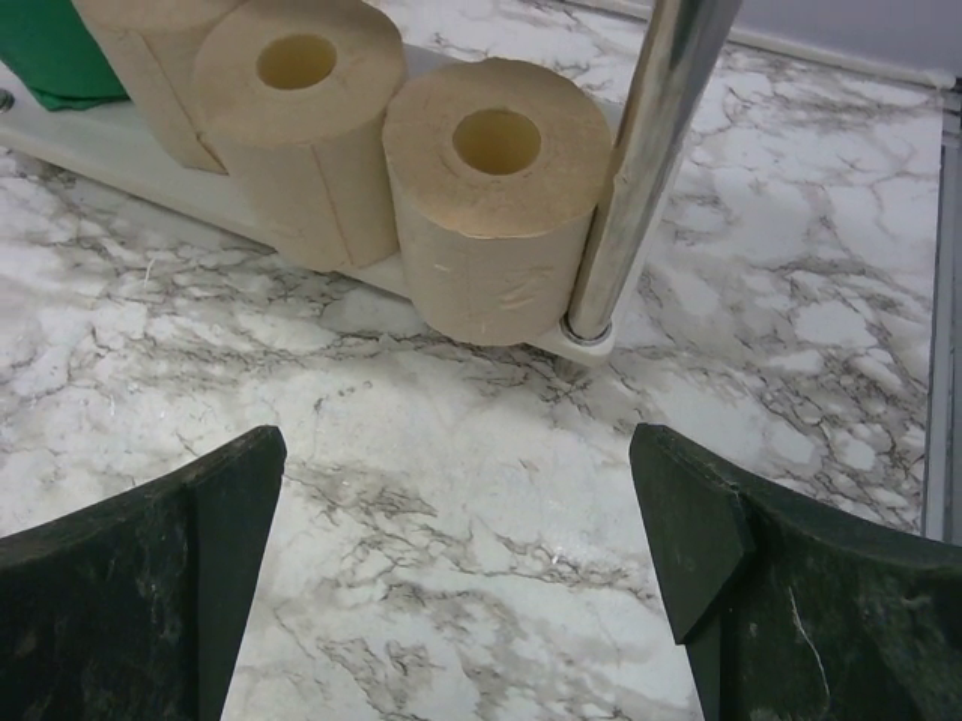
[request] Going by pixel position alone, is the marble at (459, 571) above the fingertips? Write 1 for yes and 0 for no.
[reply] 0
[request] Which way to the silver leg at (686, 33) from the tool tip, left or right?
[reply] right
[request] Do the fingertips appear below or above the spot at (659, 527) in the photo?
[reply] above
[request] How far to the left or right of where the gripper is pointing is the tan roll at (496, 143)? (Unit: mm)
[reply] right: 16 mm
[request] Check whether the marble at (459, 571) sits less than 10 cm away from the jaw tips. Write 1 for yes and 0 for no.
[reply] 0
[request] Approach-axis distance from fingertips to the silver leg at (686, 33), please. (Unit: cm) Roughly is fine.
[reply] 10 cm
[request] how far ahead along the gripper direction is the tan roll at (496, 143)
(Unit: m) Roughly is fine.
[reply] 0.19 m
